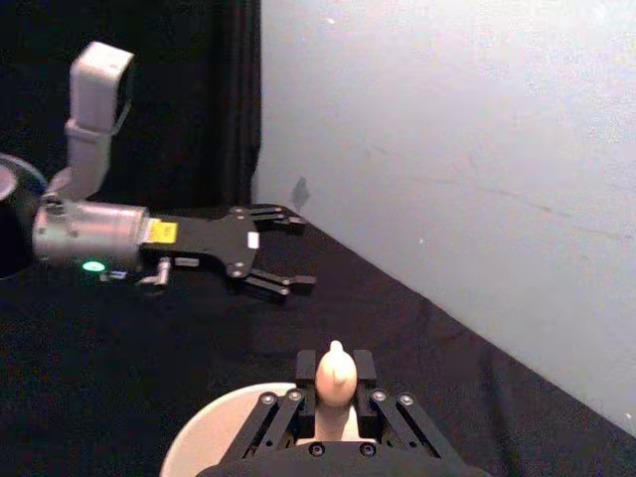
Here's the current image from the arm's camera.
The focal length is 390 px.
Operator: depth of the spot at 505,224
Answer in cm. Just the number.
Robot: 45.0
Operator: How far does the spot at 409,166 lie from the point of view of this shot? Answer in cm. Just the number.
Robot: 56.0
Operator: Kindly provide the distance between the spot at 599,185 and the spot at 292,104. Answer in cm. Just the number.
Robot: 58.4
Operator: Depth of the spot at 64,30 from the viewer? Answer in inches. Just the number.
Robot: 29.3
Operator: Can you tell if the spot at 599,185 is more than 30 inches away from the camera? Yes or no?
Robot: no
